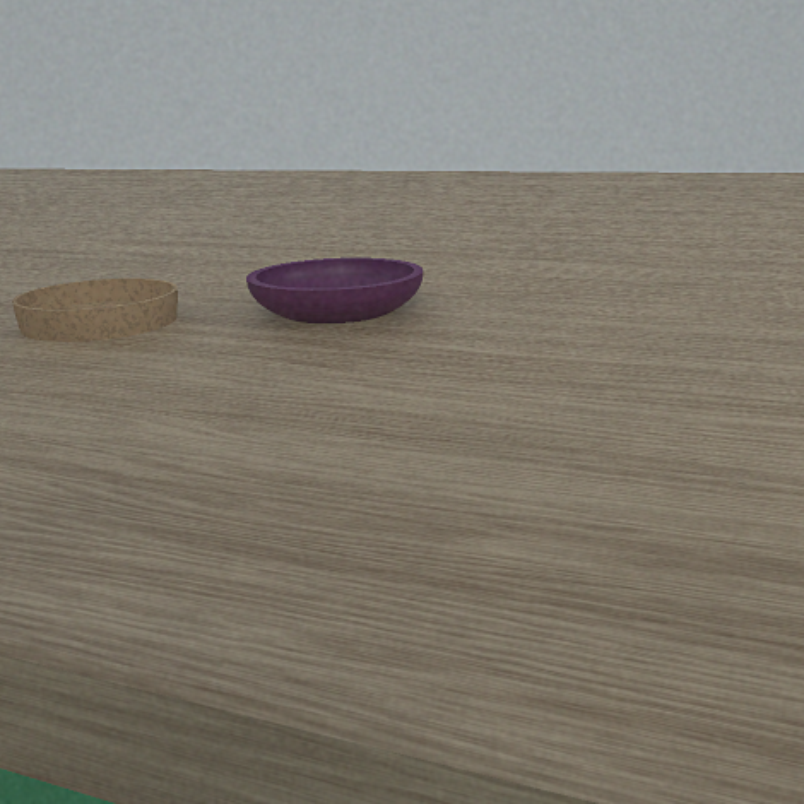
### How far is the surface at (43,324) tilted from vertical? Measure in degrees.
7

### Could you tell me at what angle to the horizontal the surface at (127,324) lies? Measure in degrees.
82

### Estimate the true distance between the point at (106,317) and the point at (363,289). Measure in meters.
0.10

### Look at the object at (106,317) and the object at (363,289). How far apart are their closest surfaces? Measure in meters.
0.03

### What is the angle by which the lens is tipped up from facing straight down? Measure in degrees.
72

